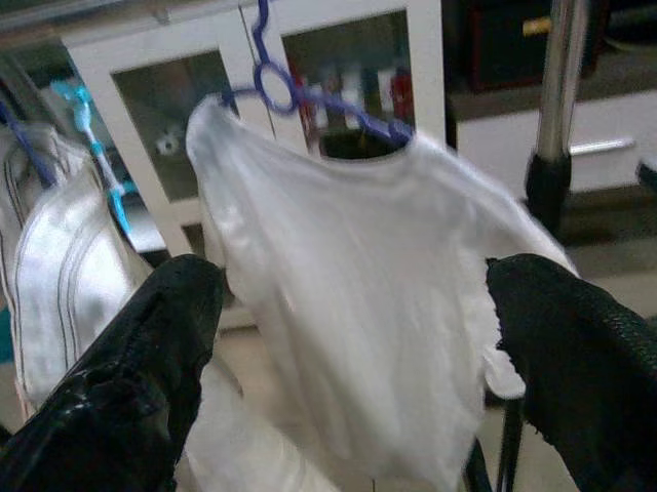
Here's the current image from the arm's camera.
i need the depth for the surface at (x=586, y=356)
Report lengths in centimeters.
6.9
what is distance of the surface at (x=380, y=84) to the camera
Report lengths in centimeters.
88.4
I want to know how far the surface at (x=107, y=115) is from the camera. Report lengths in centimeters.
85.4
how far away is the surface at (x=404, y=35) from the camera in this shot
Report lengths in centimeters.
78.4
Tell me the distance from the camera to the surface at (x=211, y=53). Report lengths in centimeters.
80.2
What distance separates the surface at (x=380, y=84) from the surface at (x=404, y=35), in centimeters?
12.0
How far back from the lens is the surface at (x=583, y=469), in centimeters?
7.0
